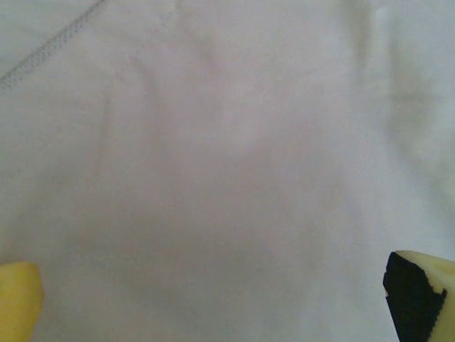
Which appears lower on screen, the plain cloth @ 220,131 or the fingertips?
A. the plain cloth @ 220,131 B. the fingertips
B
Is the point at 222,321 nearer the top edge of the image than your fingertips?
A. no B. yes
A
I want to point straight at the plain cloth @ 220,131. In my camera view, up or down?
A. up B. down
A
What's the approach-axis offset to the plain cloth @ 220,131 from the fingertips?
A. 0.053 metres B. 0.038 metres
A
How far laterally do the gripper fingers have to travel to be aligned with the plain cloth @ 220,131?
right by 0.003 metres
